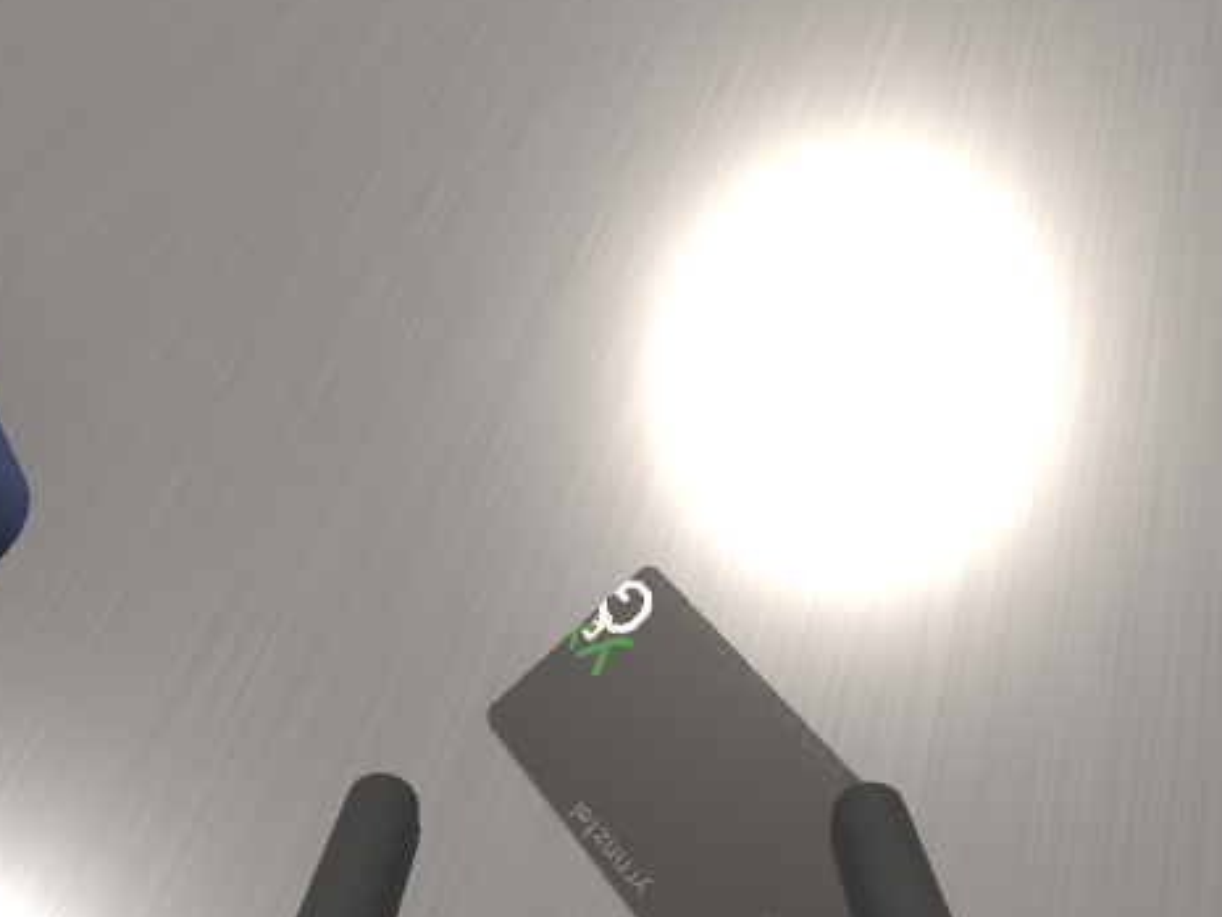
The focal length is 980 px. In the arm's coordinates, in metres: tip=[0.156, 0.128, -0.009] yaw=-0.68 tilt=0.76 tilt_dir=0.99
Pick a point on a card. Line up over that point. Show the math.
Card: pixel (687, 784)
Where the gripper would land if it went straight down: (651, 845)
Error right in the image ~ 0.008 m
Error up in the image ~ 0.013 m
Image right, in the arm's axes = (cos(yaw), sin(yaw)) = (cos(-0.68), sin(-0.68)) = (0.778, -0.629)
Image up, in the arm's axes = (-sin(yaw), cos(yaw)) = (0.629, 0.778)
Move = error right * image right + error up * image up = 0.008 * (0.778, -0.629) + 0.013 * (0.629, 0.778) = (0.014, 0.005) m
New position = tip + move = (0.156, 0.128) + (0.014, 0.005) = (0.170, 0.133) m
Distance to move = sqrt(0.014**2 + 0.005**2) = 0.015 m
Already lined up (within 0.02 m)? 0.015 < 0.02, so yes
